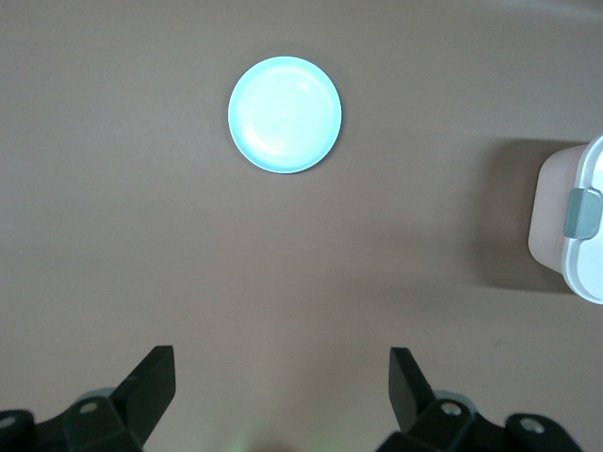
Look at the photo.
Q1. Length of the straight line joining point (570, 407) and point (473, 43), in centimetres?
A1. 66.7

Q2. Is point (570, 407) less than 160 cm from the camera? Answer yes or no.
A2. yes

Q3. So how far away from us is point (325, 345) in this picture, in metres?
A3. 0.663

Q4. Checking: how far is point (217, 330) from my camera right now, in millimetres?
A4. 666

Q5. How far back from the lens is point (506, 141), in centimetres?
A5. 60.3

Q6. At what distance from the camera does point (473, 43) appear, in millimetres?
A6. 584

